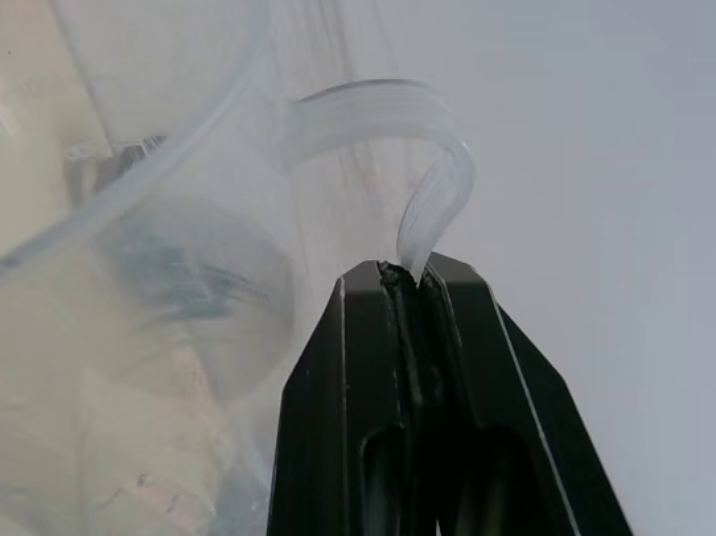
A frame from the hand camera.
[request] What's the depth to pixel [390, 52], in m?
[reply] 0.500 meters
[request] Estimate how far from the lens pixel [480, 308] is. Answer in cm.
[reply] 7.0 centimeters
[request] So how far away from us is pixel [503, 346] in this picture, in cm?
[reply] 6.5 centimeters
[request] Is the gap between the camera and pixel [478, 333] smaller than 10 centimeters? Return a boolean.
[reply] true
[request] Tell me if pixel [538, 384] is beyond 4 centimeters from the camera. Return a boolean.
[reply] true
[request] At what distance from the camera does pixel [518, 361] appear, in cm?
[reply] 6.4 centimeters
